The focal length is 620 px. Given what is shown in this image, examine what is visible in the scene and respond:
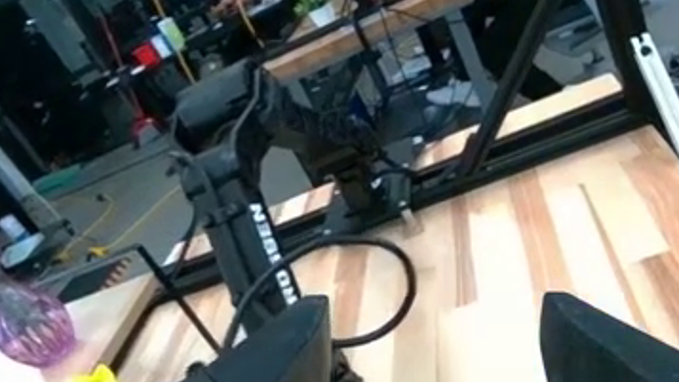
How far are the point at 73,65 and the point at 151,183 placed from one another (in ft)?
3.93

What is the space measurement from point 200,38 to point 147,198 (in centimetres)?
122.9

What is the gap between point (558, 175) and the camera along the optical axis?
715 millimetres

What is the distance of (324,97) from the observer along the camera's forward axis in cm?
258.1

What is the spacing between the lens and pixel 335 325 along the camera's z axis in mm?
671

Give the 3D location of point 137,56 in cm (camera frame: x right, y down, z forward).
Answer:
(-147.4, -99.0, 468.4)

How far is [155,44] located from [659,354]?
4878mm

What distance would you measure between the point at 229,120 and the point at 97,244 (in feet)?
13.37

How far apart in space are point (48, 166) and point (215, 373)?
5.86 meters

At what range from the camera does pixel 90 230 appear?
4608 mm

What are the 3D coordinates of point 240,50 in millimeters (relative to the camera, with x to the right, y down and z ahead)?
(-713, -1025, 4609)

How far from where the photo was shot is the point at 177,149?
20.06 inches

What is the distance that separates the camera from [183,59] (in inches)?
180.85

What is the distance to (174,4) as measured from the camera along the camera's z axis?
15.938ft

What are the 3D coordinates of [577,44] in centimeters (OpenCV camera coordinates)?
(126.4, -77.7, 321.0)

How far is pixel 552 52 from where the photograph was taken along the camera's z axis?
3268 mm

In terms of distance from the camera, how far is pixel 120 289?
640mm

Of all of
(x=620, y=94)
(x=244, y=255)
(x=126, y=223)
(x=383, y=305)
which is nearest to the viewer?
(x=244, y=255)

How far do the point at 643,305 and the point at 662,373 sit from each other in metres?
0.47

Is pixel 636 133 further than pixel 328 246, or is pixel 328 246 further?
pixel 328 246

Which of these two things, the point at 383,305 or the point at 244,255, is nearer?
the point at 244,255

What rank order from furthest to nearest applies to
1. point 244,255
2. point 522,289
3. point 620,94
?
point 620,94 → point 522,289 → point 244,255
